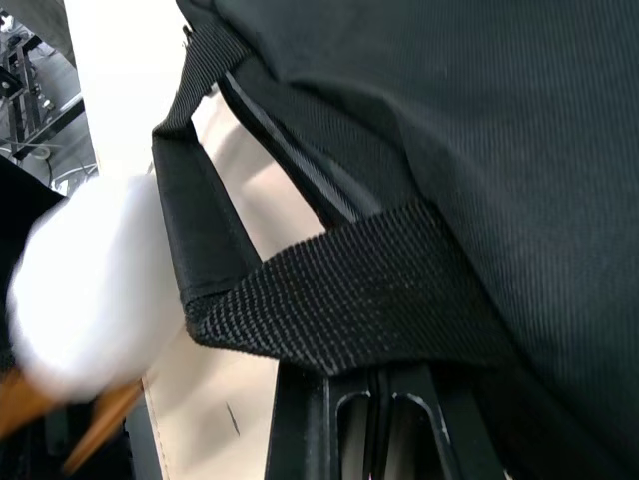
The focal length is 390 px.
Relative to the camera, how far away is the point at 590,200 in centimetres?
7.8

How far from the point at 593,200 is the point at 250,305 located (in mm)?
71

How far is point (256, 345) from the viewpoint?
0.212 feet

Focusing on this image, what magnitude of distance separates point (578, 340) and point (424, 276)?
31 millimetres

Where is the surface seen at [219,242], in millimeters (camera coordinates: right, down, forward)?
(-21, 1, 84)

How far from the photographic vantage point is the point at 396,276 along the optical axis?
0.07 metres

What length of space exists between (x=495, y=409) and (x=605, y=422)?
0.062ft

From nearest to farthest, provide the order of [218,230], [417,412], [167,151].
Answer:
[417,412] → [218,230] → [167,151]

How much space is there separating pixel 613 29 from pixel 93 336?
0.547 ft

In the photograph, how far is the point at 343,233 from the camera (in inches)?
2.88

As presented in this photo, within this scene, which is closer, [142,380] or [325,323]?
[325,323]

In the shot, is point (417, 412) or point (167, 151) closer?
point (417, 412)

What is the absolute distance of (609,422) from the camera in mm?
71

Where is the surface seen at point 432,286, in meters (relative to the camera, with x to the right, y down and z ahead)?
(0.021, 0.009, 0.071)

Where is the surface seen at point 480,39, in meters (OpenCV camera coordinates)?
(0.043, -0.052, 0.101)

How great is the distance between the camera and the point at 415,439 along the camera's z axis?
0.06 m

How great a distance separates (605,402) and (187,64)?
16.3 cm

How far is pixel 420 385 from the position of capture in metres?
0.06

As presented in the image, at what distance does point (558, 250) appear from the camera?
7.6cm

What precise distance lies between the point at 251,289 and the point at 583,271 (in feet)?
0.20

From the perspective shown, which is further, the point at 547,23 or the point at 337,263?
the point at 547,23

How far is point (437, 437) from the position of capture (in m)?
0.06

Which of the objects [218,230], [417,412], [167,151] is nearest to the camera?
[417,412]
